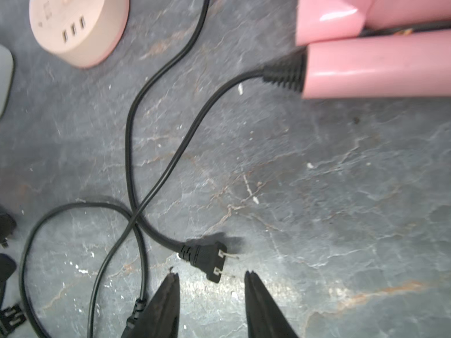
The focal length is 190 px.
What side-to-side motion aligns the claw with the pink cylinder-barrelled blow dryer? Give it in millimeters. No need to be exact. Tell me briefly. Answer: Estimate: 123 millimetres right.
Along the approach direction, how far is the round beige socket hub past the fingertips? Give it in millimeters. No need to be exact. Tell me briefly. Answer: 162 millimetres from the fingertips.
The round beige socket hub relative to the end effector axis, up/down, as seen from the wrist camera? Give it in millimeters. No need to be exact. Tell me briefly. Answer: 121 millimetres up in the wrist view.
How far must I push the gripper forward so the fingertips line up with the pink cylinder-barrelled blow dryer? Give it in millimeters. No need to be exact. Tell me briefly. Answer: Close to 57 millimetres.
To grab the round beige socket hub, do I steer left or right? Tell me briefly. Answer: Left for the round beige socket hub.
